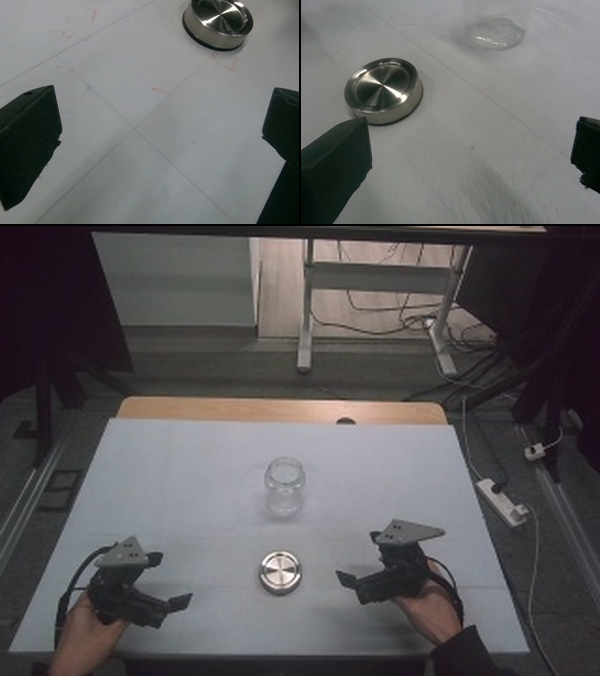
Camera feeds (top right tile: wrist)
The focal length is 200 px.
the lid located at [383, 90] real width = 6.8 centimeters
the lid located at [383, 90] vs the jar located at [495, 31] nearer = the lid
